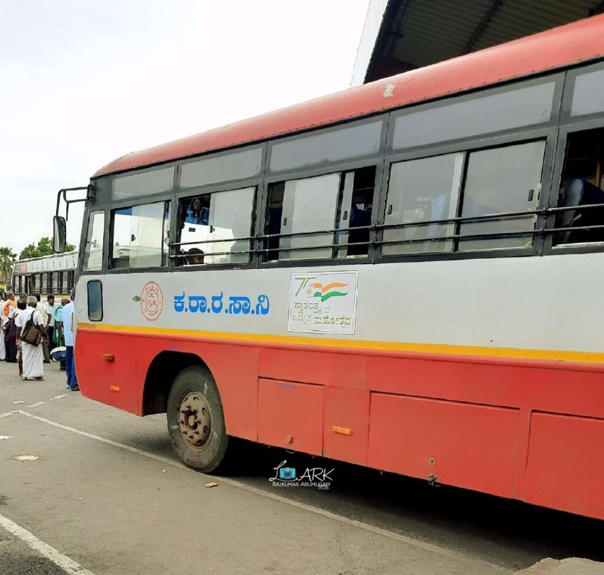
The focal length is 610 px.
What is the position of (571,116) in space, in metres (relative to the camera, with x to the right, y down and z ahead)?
(1.67, -1.06, 3.77)

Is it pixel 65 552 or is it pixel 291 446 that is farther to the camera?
pixel 291 446

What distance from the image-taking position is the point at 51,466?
6242 mm

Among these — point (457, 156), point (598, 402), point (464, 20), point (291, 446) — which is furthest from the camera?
point (464, 20)

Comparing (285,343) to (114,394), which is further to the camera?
(114,394)

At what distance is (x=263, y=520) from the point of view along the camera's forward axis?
190 inches

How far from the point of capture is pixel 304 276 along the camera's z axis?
16.7ft

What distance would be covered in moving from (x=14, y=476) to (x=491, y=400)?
14.7ft

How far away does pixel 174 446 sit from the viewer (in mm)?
6559

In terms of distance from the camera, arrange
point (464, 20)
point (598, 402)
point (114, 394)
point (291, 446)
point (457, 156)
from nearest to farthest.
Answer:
1. point (598, 402)
2. point (457, 156)
3. point (291, 446)
4. point (114, 394)
5. point (464, 20)

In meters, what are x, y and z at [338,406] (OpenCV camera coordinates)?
(0.29, 0.94, 4.82)

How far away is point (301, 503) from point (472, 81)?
367cm

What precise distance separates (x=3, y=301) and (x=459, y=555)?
19.9 meters

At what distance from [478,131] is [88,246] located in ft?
17.2

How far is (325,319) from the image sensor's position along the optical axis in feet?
16.1

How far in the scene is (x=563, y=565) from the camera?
10.3 ft

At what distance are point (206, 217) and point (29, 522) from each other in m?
3.11

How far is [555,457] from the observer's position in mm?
3635

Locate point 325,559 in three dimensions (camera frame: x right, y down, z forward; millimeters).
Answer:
(158, 1808, 4051)

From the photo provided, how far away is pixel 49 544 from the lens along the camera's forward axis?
418cm

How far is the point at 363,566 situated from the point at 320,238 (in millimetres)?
2508

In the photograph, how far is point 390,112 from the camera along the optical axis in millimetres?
4730
